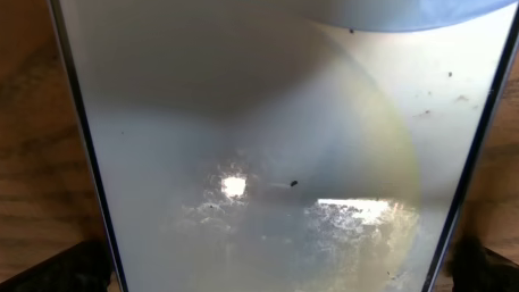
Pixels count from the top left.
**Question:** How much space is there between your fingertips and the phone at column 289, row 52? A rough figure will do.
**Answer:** around 6 cm

